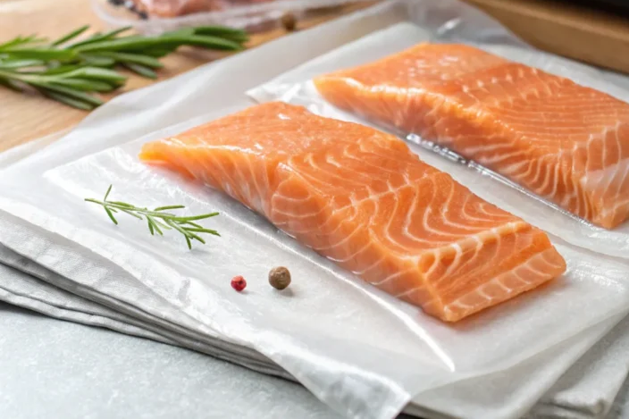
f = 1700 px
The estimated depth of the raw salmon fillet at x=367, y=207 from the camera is 0.603 meters.
